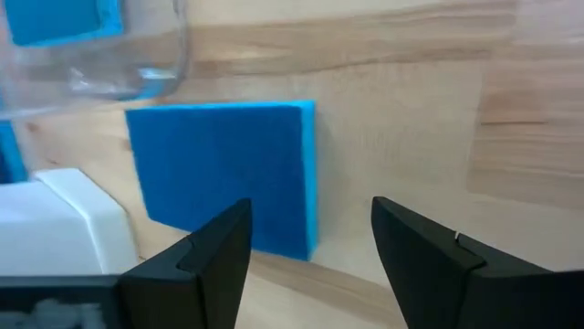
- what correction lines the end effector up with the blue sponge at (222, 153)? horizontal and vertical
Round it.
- left: 4 centimetres and up: 1 centimetre
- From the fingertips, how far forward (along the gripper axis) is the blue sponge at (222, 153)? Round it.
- 3 centimetres
